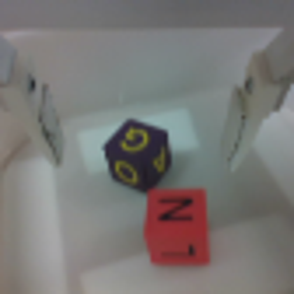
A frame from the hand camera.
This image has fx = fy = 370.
Looking at the pink block, how wide is it? 3.1 centimetres
How far does the dark purple cube lie from the point of view of this shot? 23.2 centimetres
